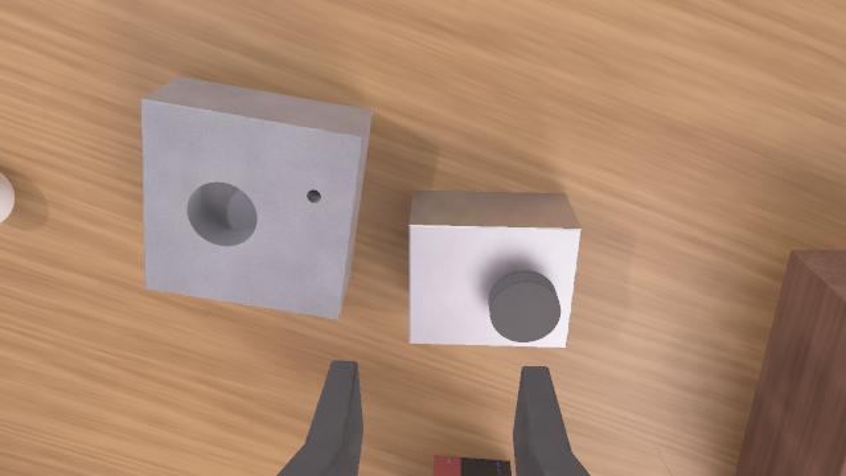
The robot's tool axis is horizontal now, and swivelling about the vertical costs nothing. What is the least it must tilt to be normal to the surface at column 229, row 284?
90 degrees

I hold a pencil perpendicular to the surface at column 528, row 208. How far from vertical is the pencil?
90 degrees

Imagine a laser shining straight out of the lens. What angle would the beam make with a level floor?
64 degrees

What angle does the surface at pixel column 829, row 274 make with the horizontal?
90 degrees

